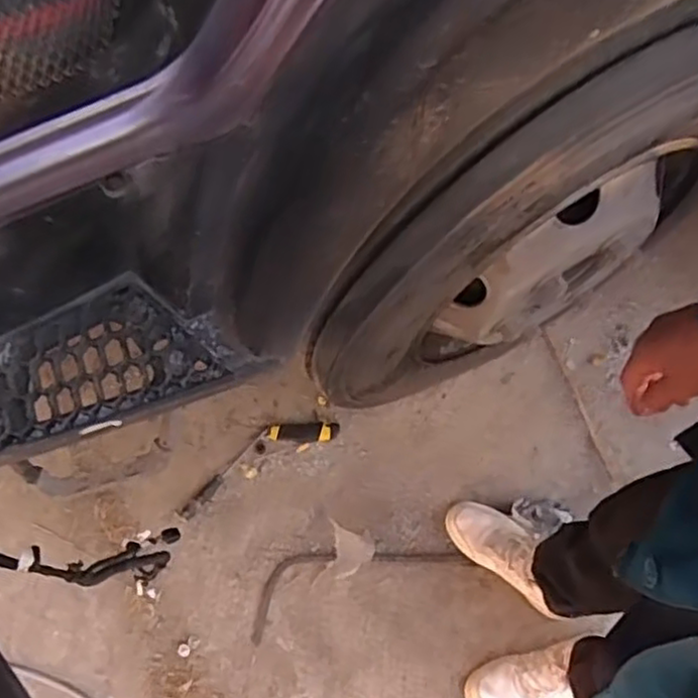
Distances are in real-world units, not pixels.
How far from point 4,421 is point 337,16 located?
2.036ft

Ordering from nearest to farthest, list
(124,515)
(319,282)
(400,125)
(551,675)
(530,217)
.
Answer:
1. (400,125)
2. (319,282)
3. (530,217)
4. (551,675)
5. (124,515)

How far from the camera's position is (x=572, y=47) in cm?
58.9

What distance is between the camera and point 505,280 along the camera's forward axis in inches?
41.07

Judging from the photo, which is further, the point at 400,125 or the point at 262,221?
the point at 262,221

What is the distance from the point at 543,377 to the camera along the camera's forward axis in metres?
1.51

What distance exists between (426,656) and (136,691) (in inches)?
21.87

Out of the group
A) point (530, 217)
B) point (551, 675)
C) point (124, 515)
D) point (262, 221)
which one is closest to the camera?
point (262, 221)

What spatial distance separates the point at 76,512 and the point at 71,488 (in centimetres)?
41.1

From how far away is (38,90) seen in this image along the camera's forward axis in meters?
0.59

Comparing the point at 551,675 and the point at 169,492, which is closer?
the point at 551,675

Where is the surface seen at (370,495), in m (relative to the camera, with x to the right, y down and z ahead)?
(0.042, 0.301, 1.435)

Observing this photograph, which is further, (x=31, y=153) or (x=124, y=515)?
(x=124, y=515)

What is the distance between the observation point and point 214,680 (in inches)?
51.28

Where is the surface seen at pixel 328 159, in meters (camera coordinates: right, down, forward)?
(-0.019, -0.155, 0.627)

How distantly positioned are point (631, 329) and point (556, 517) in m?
0.44

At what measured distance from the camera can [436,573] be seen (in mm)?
1369

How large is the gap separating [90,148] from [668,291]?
1.29 m

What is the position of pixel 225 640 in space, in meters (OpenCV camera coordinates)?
(-0.241, 0.567, 1.331)

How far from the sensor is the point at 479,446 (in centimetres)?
146.4

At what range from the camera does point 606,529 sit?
0.88 meters

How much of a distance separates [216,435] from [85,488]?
17.56 inches

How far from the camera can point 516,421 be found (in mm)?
1482
